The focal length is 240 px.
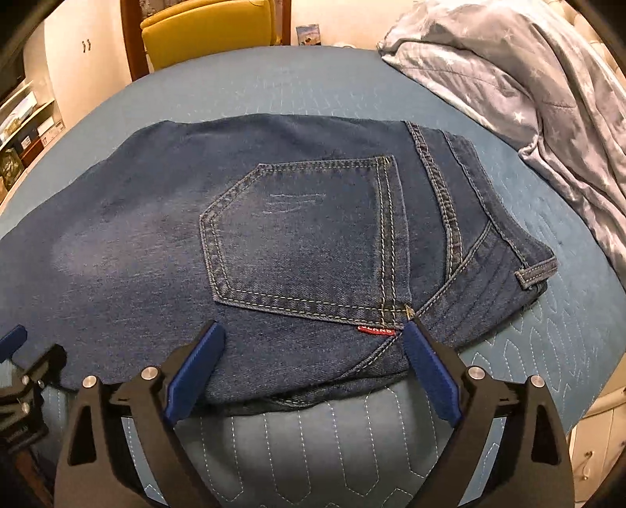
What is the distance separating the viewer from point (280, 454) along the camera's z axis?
0.094 meters

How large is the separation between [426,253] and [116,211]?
267 millimetres

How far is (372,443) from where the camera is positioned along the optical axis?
9.8 cm

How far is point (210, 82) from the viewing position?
46.4cm

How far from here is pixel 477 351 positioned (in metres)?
0.124

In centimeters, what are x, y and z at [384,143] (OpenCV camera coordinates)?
(6.1, -10.4, 19.0)

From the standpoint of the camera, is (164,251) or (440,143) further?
(440,143)

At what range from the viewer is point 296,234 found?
14.9 centimetres

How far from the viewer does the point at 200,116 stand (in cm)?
31.2

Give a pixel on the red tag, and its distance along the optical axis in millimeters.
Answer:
(375, 330), 116 millimeters

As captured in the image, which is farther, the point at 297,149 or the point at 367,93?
the point at 367,93

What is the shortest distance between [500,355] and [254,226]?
19.5 cm

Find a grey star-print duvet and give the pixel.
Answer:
[527, 78]

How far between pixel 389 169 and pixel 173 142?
0.754 ft

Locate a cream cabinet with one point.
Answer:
(594, 437)

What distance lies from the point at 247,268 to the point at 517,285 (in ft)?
0.588

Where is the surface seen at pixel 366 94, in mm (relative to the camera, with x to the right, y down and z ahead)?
(99, -321, 377)

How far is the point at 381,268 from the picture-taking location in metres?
0.134

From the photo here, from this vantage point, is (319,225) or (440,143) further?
(440,143)

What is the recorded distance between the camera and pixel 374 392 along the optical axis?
0.115 meters
